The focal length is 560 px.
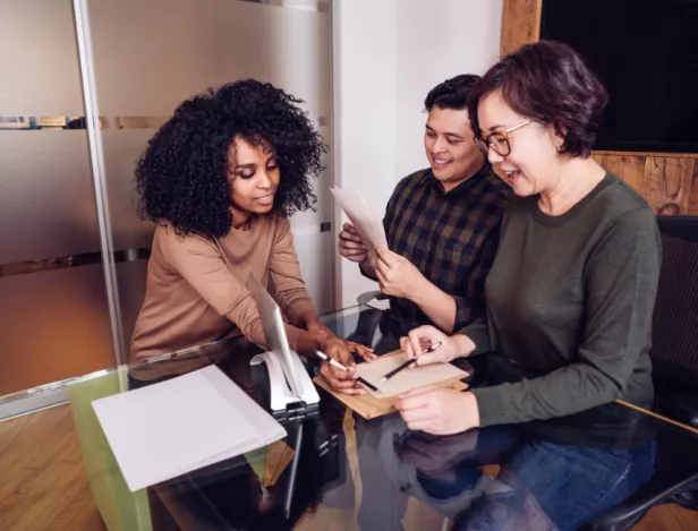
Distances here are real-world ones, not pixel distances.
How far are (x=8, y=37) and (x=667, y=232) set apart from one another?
92.2 inches

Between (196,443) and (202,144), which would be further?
(202,144)

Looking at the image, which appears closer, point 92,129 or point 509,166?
point 509,166

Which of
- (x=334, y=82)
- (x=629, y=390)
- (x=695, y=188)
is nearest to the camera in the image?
(x=629, y=390)

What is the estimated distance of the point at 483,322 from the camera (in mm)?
1374

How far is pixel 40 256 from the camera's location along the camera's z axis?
238cm

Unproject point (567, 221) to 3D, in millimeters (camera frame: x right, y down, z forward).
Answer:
(447, -91, 1146)

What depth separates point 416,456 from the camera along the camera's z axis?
92 cm

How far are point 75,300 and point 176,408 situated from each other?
1.66 meters

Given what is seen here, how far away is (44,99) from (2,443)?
132cm

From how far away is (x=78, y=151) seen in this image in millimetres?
2359

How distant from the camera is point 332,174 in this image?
3096 mm

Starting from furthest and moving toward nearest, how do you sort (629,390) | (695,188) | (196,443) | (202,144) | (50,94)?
(50,94)
(695,188)
(202,144)
(629,390)
(196,443)

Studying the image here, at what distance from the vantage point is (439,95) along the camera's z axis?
1.65 m

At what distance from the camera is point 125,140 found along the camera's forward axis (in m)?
2.45

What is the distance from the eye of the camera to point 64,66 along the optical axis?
2.26m

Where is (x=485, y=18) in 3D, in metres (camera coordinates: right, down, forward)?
(0.61, -1.11, 2.51)

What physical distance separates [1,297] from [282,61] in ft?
5.49

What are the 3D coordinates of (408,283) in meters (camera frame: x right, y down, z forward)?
(0.15, 0.05, 1.44)

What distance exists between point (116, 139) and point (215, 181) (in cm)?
114

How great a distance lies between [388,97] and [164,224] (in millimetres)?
1925

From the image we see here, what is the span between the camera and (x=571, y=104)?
1.05 metres
